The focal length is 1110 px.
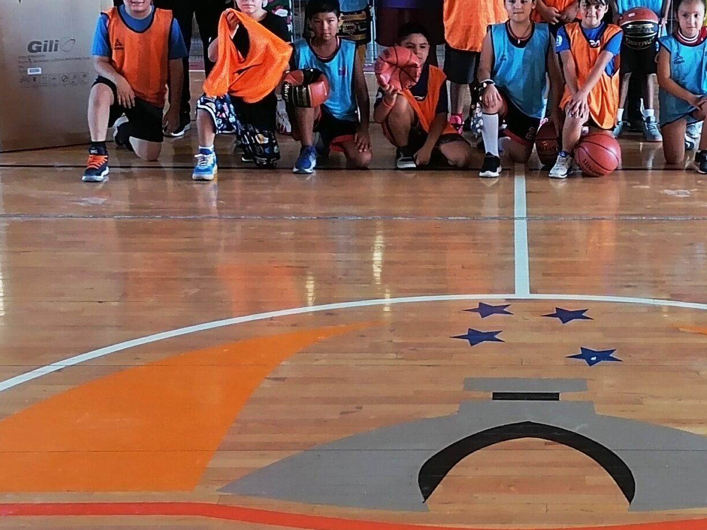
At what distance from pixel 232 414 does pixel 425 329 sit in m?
0.82

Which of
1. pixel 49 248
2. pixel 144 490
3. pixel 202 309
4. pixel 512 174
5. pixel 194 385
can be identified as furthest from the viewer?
pixel 512 174

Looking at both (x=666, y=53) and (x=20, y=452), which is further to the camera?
(x=666, y=53)

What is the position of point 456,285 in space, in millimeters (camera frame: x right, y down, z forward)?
(386, 77, 4147)

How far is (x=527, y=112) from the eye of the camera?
18.6 ft

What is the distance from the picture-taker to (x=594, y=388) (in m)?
3.24

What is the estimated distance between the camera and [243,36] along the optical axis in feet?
18.7

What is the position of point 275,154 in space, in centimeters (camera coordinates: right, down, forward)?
(-41, -59, 597)

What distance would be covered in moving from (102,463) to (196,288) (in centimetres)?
132

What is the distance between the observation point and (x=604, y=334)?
3.63m

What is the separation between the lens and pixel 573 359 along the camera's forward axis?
3.44 meters

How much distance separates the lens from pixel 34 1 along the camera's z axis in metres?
6.30

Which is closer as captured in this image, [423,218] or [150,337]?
[150,337]

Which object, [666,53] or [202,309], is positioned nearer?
[202,309]

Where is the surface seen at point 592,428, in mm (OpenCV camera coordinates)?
(651, 446, 3000)

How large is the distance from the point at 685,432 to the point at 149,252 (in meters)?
2.49

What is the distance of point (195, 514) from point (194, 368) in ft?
2.83

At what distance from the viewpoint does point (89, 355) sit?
3659 millimetres

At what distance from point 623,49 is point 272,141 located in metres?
1.94

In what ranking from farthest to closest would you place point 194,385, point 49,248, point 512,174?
1. point 512,174
2. point 49,248
3. point 194,385

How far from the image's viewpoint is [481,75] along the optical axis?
5.52 m

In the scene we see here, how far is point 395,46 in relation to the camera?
5735 millimetres

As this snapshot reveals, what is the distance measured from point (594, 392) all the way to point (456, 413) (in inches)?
16.6
